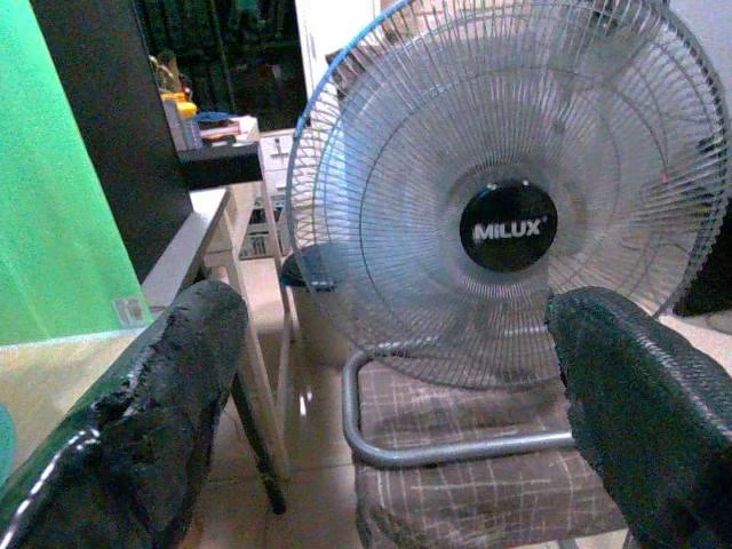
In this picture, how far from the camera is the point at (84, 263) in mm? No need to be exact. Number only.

353

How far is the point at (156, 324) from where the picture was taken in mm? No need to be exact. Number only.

78

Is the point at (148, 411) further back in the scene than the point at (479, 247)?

No.

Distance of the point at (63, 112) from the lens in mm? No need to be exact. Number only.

297

